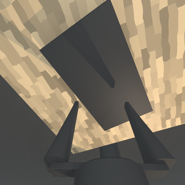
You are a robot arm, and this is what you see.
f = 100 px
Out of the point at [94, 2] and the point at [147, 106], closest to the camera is the point at [94, 2].
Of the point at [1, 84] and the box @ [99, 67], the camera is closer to the box @ [99, 67].
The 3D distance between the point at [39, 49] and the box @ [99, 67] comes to 12.2 cm.
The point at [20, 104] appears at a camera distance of 99.7 cm.
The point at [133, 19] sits 18.3 cm from the camera.
